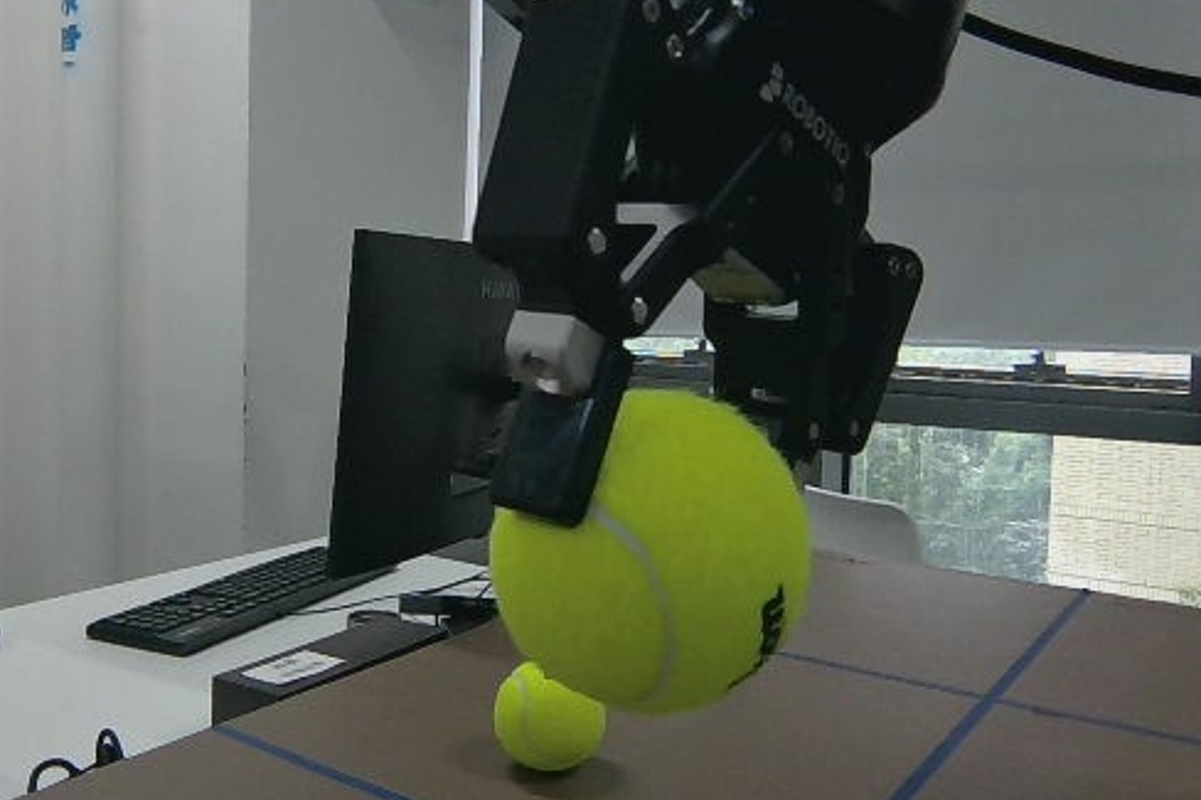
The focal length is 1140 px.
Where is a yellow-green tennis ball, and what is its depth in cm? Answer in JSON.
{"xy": [650, 606], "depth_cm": 23.4}
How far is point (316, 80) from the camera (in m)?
2.563
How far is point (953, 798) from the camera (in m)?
0.674
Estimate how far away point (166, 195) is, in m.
2.524
